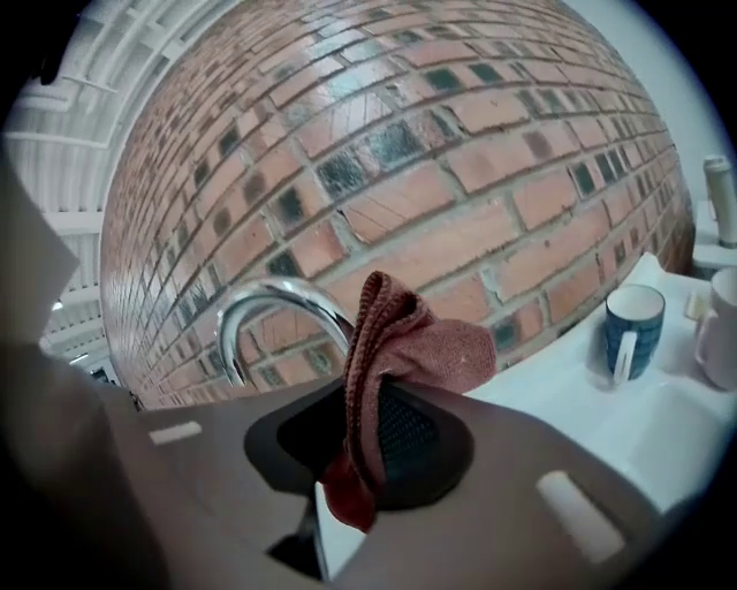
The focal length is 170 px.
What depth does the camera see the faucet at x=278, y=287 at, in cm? 11 centimeters
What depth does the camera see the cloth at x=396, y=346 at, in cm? 10 centimeters
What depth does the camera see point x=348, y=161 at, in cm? 17 centimeters
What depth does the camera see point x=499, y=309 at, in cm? 17 centimeters
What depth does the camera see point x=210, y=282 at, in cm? 23 centimeters
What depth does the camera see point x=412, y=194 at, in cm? 16 centimeters
